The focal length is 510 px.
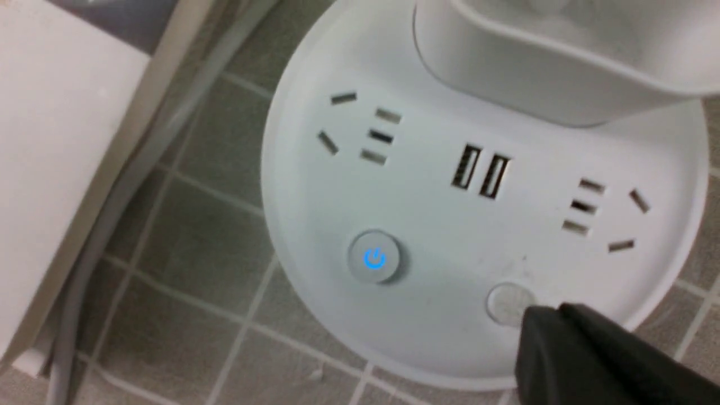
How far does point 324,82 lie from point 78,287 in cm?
11.4

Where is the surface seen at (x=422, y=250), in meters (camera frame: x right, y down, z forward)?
(0.016, 0.012, 0.154)

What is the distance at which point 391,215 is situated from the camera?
15.4 centimetres

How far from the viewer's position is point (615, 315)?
0.16m

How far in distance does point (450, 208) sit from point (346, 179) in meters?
0.03

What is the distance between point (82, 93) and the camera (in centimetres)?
15.0

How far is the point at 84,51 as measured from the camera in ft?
0.49

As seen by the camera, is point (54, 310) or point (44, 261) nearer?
point (44, 261)

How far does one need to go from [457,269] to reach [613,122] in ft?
0.20

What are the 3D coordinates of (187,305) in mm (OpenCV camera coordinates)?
(-68, 35, 191)

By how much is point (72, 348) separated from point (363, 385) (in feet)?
0.36

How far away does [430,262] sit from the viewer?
0.15 meters

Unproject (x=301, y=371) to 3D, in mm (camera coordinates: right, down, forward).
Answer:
(-26, 60, 191)

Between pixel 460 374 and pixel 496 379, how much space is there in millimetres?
11

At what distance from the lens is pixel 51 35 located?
0.492 ft

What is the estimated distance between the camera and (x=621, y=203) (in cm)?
15.1

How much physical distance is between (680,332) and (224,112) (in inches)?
7.20

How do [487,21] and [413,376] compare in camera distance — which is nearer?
[487,21]

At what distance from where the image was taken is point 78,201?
15.3 cm

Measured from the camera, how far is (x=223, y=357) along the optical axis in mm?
192

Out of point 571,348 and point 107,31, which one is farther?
point 107,31

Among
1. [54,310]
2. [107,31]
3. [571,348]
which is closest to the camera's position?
[571,348]

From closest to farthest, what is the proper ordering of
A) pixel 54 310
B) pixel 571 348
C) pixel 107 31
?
pixel 571 348
pixel 107 31
pixel 54 310
